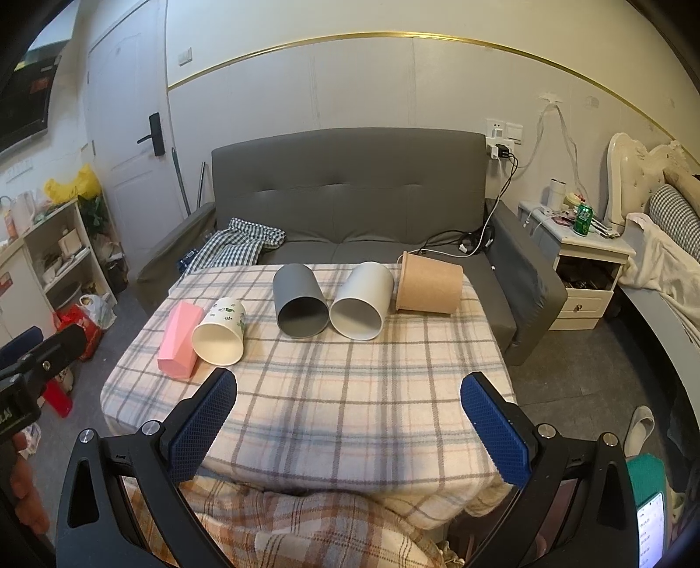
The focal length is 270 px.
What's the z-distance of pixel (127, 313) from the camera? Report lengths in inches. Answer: 50.5 in
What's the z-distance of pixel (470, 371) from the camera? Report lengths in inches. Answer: 11.9 in
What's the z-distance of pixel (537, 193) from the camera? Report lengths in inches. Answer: 37.8 in
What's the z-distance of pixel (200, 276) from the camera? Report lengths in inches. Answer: 20.5 in
